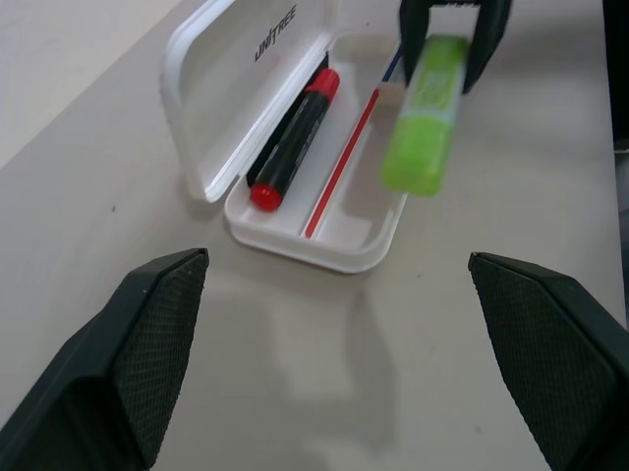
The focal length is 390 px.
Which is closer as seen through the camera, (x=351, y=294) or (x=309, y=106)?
(x=351, y=294)

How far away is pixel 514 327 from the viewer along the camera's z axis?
8.2 centimetres

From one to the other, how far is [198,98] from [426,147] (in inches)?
3.77

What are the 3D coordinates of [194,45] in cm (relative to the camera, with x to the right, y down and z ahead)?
(-4.3, -6.9, 13.8)

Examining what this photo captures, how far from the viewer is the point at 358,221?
0.659 feet

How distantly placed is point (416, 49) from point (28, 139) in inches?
11.51

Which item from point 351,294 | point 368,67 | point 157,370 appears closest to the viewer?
point 157,370

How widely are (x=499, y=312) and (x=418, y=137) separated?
94 millimetres

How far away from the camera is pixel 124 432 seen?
6.1cm

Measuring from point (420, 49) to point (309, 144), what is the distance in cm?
8.1

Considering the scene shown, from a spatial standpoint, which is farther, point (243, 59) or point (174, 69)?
point (243, 59)

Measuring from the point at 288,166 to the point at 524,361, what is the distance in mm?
164

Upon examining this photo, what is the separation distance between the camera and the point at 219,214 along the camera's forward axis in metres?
0.219

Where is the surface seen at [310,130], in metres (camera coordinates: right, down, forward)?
(-0.003, -0.065, 0.236)

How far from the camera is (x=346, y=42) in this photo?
302 mm

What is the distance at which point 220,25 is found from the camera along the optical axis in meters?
0.153

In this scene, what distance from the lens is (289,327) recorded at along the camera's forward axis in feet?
0.557

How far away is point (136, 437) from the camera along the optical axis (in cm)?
6.3

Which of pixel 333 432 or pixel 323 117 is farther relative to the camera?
pixel 323 117

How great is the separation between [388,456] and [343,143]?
172 millimetres

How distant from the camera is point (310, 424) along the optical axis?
0.477 feet

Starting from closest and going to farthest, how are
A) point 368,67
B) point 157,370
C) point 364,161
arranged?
point 157,370, point 364,161, point 368,67

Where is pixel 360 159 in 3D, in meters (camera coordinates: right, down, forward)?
(0.027, -0.046, 0.230)
